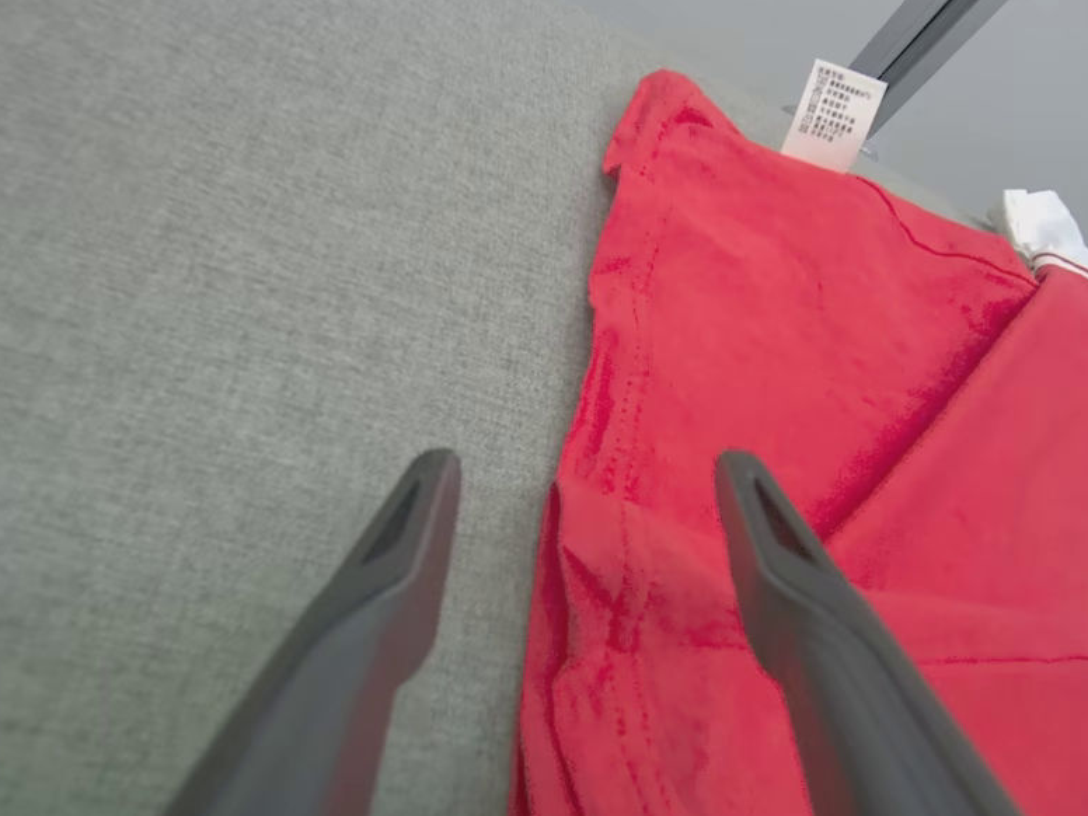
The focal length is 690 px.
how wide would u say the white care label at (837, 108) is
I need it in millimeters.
My estimate is 26 mm.
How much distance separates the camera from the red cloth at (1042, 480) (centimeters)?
Maybe 22.5 cm.
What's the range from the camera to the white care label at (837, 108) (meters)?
0.228 m or so.
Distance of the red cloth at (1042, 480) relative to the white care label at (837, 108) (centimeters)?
About 14.1 cm.
